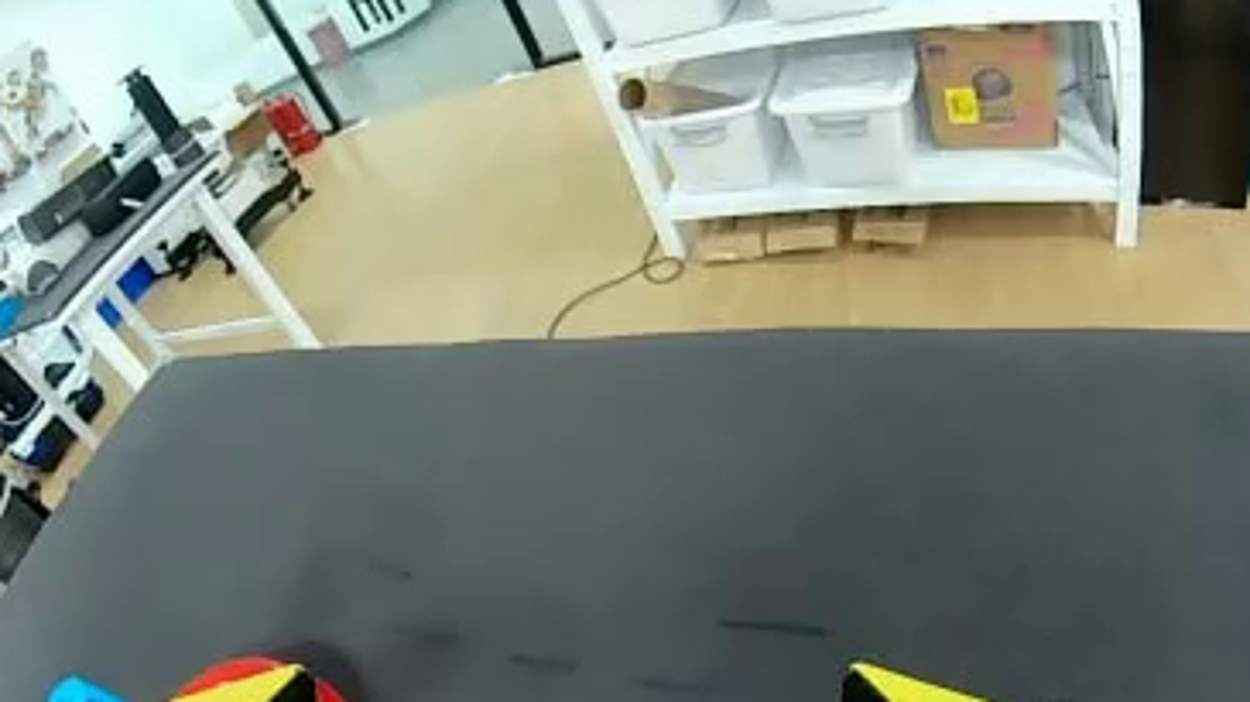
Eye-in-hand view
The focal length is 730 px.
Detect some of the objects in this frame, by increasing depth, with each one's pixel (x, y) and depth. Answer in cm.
white metal shelf: [1080, 166], 121.0 cm
brown cardboard box: [981, 87], 122.5 cm
white plastic storage bin: [844, 111], 126.5 cm
white plastic storage bin: [710, 148], 146.1 cm

